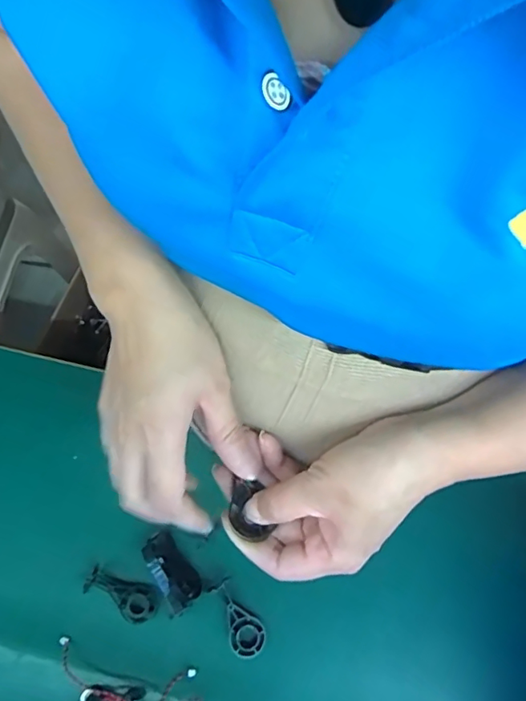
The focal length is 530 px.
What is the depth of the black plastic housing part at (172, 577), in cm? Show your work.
Edges: (153, 535), (191, 604)
True span ≈ 6.6 cm
Span in the image = √((191 − 153)² + (604 − 535)²) = 79 px
Depth = focal length × true span / span in the image = 530 × 6.6 / 79 = 44.3 cm
